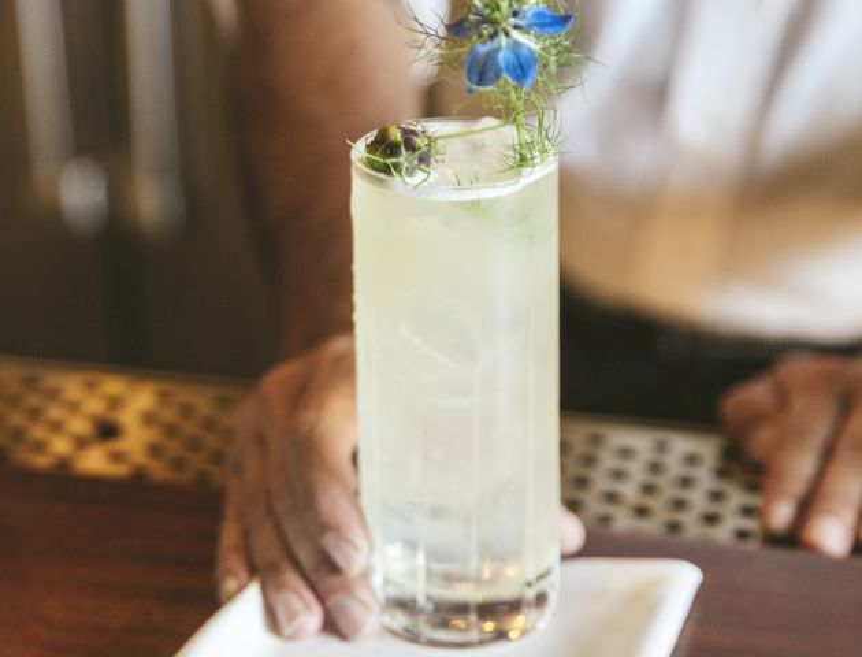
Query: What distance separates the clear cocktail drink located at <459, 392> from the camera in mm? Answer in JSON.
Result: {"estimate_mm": 642}
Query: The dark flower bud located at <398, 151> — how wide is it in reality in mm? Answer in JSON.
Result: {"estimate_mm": 16}
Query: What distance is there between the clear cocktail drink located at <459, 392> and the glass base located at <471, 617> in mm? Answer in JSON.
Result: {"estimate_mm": 79}
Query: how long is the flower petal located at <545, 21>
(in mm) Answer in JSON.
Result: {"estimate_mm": 16}
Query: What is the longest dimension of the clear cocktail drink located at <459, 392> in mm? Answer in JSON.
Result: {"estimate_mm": 165}
